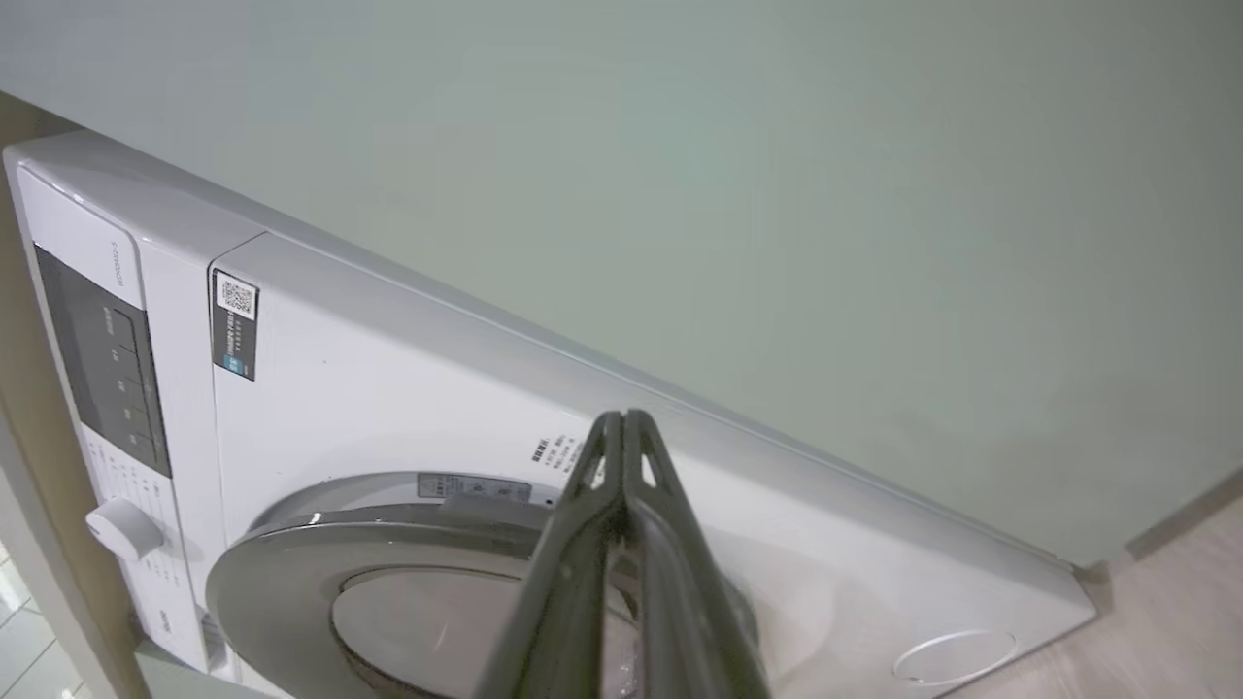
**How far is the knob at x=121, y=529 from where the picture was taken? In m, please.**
About 0.382 m

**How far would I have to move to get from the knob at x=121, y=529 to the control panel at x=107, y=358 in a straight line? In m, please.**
About 0.182 m

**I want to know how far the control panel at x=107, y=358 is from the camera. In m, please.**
About 0.299 m

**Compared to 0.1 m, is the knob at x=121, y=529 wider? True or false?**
False

